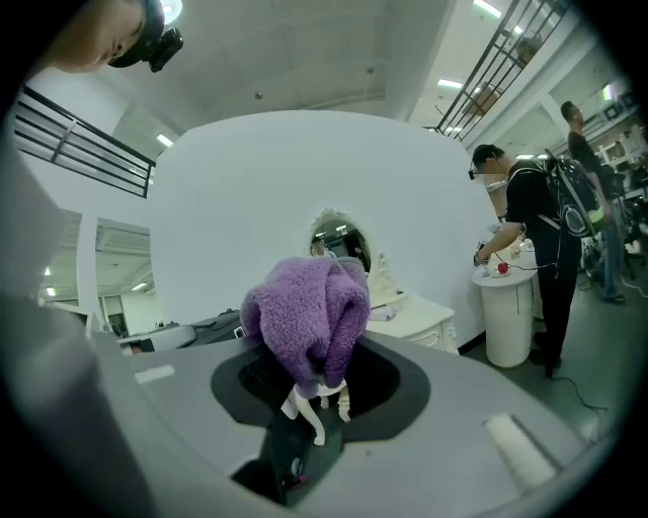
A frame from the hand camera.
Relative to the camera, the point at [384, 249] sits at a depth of 44.6 inches.
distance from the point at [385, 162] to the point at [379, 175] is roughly 6.6 inches
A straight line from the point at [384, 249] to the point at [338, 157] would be 35.3 inches long.
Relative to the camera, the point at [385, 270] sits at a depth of 44.0 inches.
